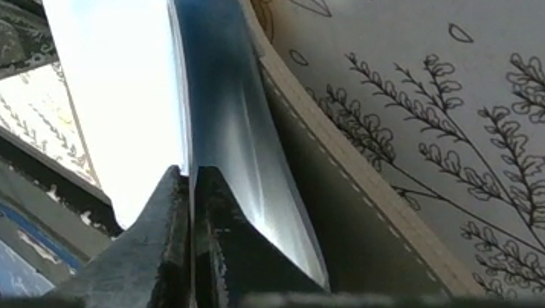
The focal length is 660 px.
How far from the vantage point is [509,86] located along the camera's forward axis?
10.9 centimetres

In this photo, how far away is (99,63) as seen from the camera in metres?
0.176

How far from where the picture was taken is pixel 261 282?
8.4 cm

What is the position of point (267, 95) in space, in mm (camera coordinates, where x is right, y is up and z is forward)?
(-1, 12, 137)

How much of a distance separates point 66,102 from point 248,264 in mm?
165

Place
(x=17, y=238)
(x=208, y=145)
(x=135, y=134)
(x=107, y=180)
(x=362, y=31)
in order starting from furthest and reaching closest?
(x=17, y=238) → (x=107, y=180) → (x=135, y=134) → (x=208, y=145) → (x=362, y=31)

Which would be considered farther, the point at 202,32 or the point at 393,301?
the point at 202,32

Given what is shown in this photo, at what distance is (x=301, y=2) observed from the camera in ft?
0.413

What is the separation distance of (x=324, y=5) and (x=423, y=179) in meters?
0.041

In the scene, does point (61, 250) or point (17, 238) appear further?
point (17, 238)

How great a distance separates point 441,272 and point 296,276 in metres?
0.064

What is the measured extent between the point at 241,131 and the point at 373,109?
0.101ft

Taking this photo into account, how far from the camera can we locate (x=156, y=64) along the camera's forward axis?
15.9cm

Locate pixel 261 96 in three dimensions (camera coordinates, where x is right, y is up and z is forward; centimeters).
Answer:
(-0.3, 1.2, 13.8)

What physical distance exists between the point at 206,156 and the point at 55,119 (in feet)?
0.402

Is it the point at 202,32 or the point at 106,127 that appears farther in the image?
the point at 106,127

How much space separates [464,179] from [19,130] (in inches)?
8.79

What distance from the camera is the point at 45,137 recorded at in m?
0.274

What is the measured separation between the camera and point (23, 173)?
0.332 m

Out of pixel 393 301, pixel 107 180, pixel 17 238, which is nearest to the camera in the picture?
pixel 393 301

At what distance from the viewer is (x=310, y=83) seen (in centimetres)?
13.9

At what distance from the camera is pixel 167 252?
94 millimetres

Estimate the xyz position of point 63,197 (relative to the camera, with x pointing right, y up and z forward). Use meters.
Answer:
(-0.102, -0.021, 0.314)
